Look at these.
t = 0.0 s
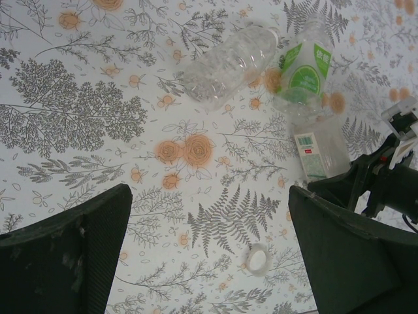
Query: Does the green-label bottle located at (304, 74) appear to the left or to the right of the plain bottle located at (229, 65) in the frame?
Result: Right
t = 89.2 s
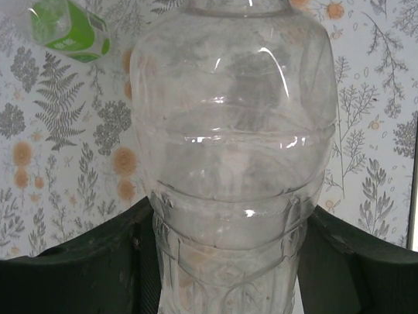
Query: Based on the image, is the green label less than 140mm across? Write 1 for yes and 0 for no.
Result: 1
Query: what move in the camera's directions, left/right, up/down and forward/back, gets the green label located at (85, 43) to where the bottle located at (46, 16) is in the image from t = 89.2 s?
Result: Left: 26mm; up: 16mm; back: 42mm
